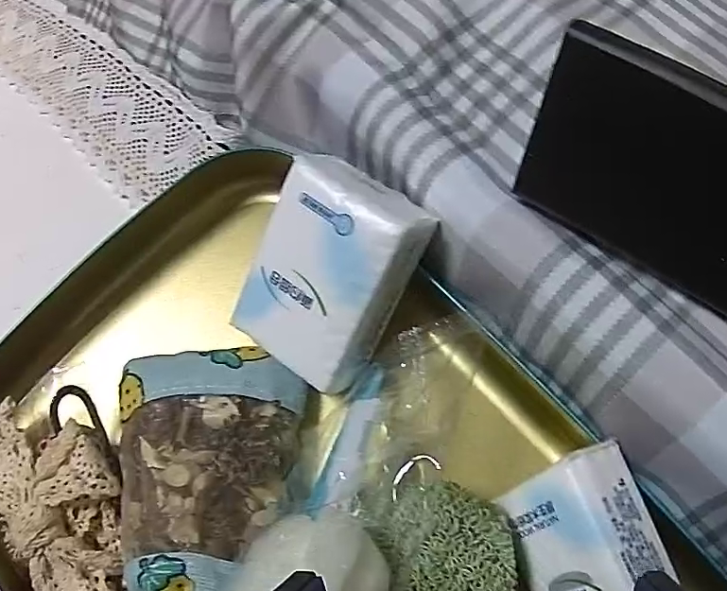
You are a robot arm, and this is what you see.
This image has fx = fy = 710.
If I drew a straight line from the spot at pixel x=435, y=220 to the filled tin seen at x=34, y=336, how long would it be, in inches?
6.7

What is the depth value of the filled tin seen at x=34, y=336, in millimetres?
274

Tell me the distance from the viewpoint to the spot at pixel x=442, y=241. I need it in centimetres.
24.8

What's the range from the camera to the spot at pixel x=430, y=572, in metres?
0.202

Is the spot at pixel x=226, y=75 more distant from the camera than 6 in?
Yes.

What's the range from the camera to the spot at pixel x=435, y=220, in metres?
0.245

